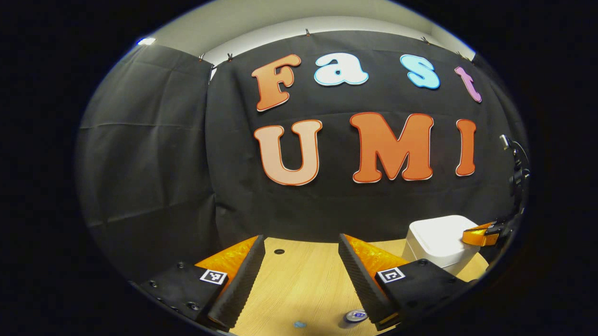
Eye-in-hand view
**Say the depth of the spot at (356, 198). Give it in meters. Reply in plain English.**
In camera coordinates, the spot at (356, 198) has a depth of 0.549 meters.

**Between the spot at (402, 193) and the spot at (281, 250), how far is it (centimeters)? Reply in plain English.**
The direct distance between the spot at (281, 250) and the spot at (402, 193) works out to 56.8 centimeters.

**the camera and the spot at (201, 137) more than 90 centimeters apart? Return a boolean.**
false

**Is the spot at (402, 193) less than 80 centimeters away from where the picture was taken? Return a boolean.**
true

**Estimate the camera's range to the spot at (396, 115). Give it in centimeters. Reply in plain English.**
From the lens, the spot at (396, 115) is about 44.5 centimeters away.

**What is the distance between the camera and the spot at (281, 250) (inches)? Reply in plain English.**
The spot at (281, 250) appears at a camera distance of 22.1 inches.

